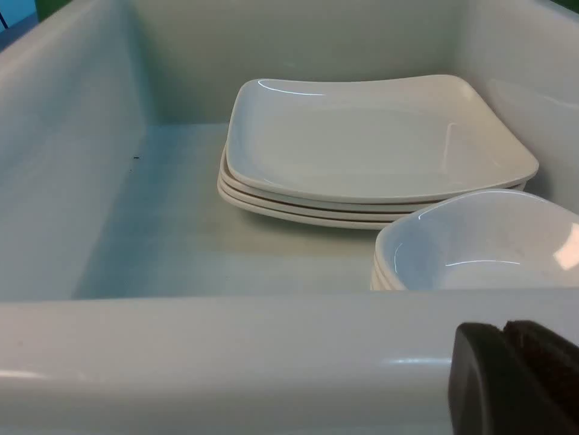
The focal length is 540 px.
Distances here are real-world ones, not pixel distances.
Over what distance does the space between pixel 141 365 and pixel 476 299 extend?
0.08 m

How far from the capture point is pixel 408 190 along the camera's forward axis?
387 mm

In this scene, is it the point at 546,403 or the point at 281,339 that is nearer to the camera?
the point at 546,403

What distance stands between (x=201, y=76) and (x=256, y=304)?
0.47 meters

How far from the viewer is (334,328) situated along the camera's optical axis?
0.13m

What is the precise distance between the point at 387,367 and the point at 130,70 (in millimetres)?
478

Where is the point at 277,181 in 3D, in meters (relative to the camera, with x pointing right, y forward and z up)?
(-0.008, 0.387, 0.026)

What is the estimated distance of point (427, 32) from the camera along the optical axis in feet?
1.83

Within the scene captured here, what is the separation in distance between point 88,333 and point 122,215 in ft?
1.07

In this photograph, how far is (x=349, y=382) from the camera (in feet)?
0.40

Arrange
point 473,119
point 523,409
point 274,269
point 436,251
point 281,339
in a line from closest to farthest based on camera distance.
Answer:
point 523,409, point 281,339, point 436,251, point 274,269, point 473,119

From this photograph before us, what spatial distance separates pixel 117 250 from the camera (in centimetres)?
40.3

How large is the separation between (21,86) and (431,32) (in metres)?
0.40

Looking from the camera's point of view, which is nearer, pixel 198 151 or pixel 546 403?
pixel 546 403

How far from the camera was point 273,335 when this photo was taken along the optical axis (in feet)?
0.43

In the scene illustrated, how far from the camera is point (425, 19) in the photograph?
0.55 metres

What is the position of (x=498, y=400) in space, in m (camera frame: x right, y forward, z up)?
(0.034, 0.088, -0.029)

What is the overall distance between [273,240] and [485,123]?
209 mm

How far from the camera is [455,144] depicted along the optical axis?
1.471 feet

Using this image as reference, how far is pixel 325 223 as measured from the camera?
389 mm

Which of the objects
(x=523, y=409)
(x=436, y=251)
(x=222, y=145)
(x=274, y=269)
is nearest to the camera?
(x=523, y=409)

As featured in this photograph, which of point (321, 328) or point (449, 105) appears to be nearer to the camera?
point (321, 328)

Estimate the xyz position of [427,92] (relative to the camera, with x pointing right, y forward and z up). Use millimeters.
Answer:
(134, 533, 122)
